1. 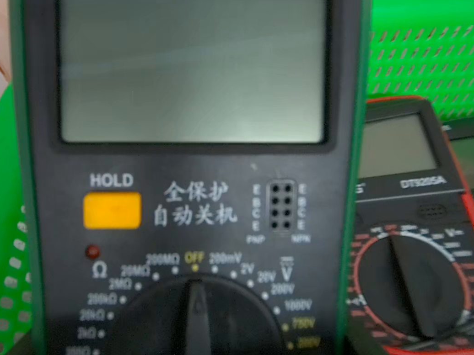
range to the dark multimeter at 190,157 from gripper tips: 5.7 cm
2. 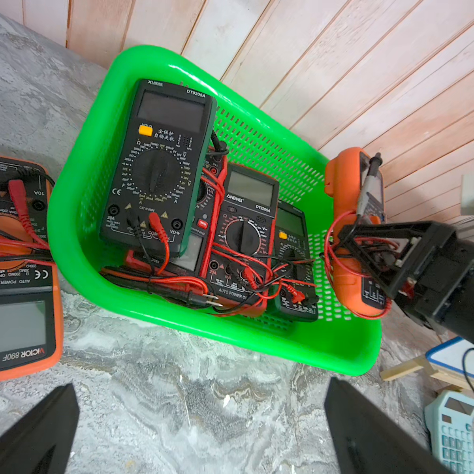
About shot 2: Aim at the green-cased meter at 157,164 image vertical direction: Up
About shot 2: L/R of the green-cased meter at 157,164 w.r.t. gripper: Left
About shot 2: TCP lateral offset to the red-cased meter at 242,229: Right 5.1 cm
